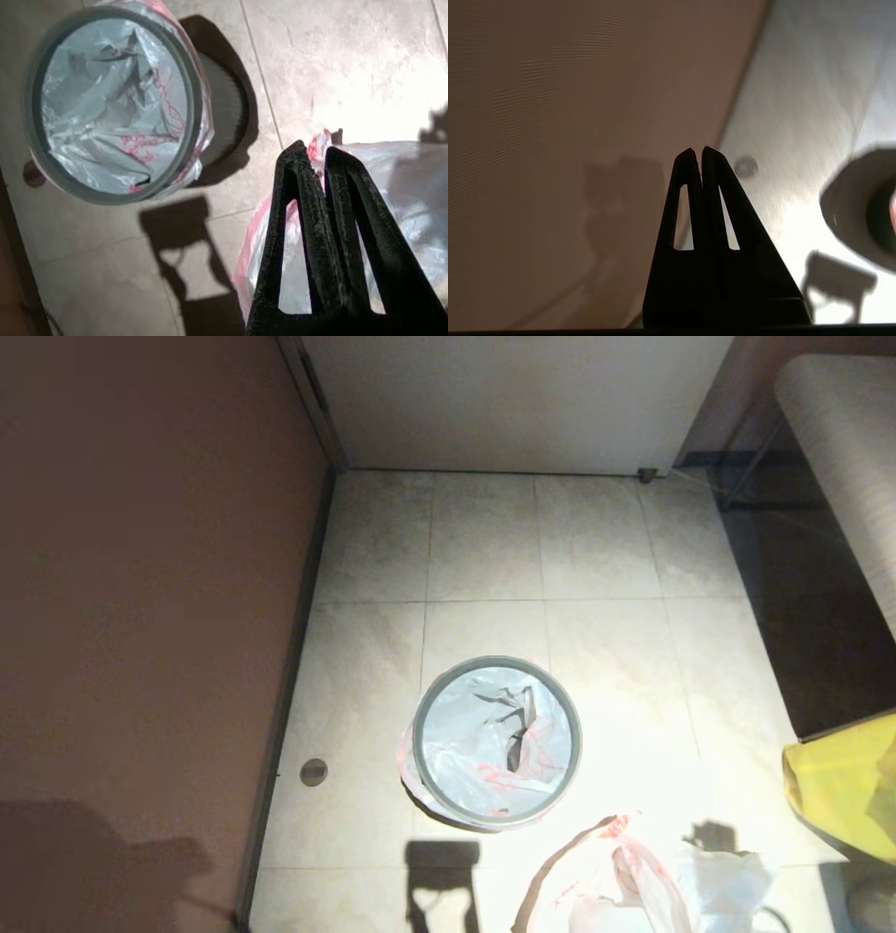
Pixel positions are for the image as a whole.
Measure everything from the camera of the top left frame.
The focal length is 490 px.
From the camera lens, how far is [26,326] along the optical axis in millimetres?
1070

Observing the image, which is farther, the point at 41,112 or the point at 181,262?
the point at 181,262

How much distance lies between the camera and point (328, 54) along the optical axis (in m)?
0.82

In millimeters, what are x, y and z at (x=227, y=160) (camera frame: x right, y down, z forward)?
(9, -13, 907)

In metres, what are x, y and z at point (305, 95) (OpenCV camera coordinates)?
(0.143, -0.126, 0.837)

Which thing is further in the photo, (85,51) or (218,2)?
(218,2)

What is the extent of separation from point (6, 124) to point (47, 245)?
26.7cm

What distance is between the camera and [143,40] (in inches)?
25.85

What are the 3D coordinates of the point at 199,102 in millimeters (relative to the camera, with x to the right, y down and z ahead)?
(-28, -83, 633)

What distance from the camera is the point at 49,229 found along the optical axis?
1.08 metres

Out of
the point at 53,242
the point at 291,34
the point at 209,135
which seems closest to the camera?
the point at 209,135

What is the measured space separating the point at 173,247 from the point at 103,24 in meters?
0.46

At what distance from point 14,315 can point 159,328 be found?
303 mm

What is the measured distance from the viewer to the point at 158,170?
2.191ft

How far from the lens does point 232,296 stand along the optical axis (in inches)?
36.45

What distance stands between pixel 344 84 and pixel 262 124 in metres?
0.16

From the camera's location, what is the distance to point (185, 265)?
96.1cm

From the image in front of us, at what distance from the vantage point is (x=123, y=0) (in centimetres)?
66.3

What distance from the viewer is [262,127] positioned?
873 mm

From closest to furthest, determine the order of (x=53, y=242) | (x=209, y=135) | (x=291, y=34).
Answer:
(x=209, y=135), (x=291, y=34), (x=53, y=242)

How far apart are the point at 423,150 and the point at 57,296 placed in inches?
31.91

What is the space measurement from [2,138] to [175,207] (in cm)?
42.1

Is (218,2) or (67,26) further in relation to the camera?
(218,2)
